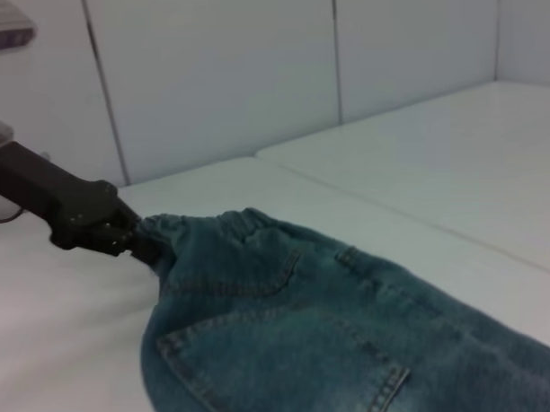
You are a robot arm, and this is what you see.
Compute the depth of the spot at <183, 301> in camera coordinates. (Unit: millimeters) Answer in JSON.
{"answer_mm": 427}
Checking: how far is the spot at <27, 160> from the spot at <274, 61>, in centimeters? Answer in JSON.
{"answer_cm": 48}
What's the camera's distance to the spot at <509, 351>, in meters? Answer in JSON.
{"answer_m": 0.35}
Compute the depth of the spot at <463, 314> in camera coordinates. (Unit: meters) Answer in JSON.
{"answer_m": 0.38}
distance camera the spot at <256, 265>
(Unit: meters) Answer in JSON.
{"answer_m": 0.47}
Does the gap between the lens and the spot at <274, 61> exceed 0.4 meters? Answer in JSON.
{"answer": true}
